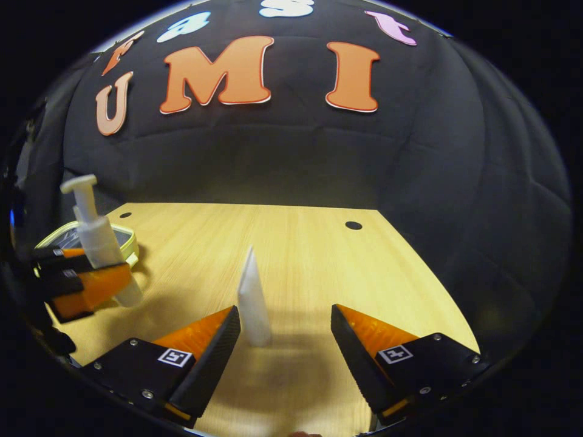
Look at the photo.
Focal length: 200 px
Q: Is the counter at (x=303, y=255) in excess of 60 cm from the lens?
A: No
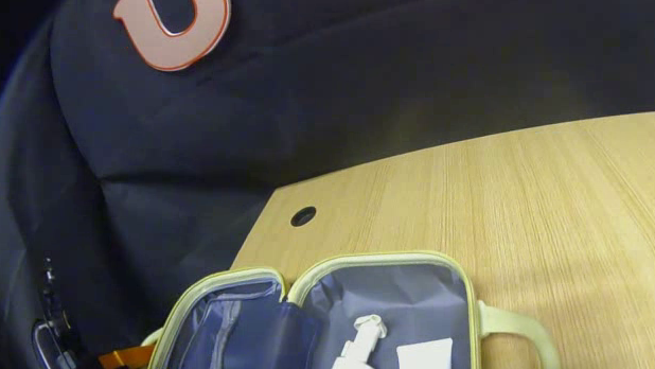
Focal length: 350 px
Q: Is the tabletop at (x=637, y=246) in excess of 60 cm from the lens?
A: No
